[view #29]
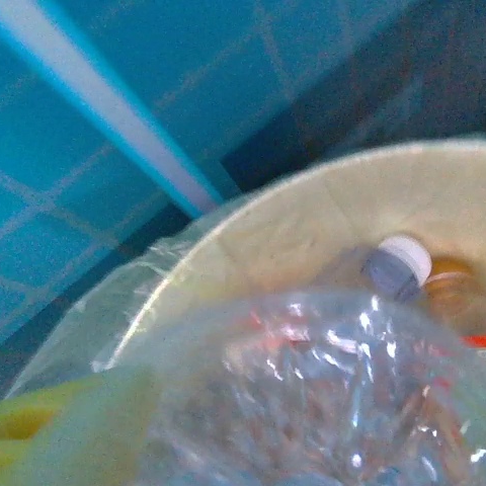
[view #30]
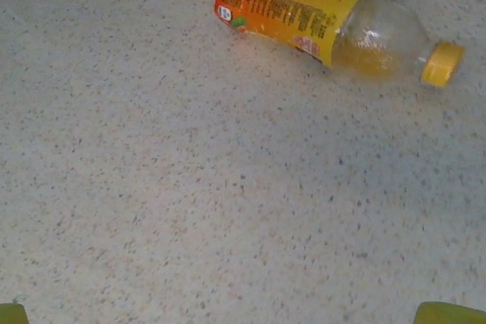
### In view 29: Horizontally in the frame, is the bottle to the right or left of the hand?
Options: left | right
right

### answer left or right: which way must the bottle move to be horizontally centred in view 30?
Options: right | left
left

